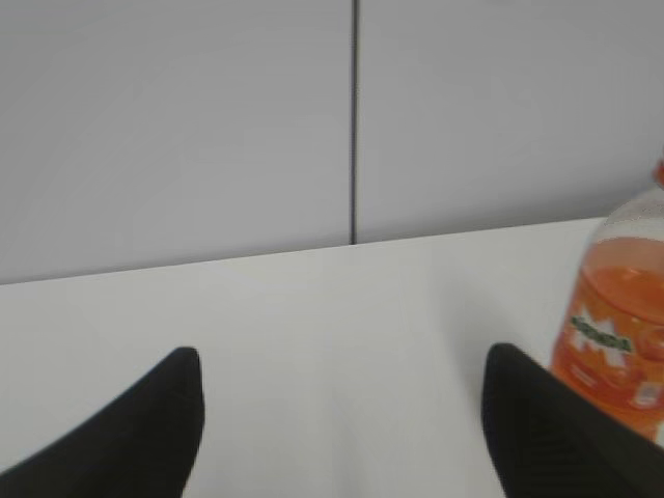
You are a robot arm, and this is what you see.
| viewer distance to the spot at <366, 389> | 36.8 cm |
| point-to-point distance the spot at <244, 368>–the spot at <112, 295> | 16.5 cm |
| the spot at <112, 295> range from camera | 47.4 cm |
